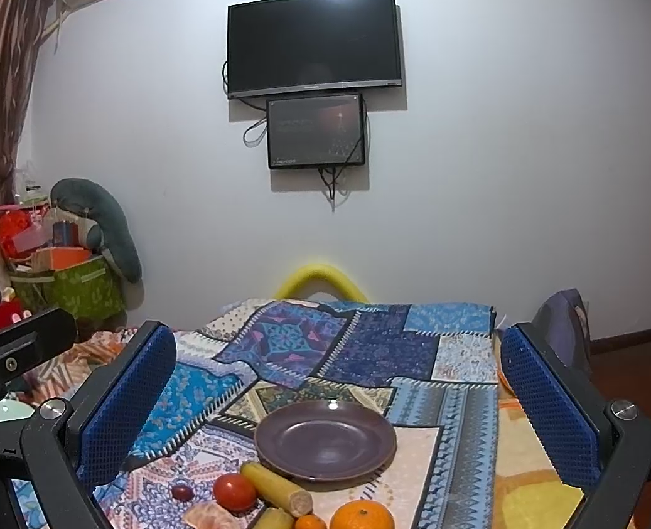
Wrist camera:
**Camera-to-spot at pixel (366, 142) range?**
1.50 meters

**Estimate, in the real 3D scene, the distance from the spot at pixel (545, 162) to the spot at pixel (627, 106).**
0.57 meters

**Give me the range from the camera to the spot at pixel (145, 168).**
1.65 meters

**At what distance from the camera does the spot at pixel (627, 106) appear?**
1.30 meters

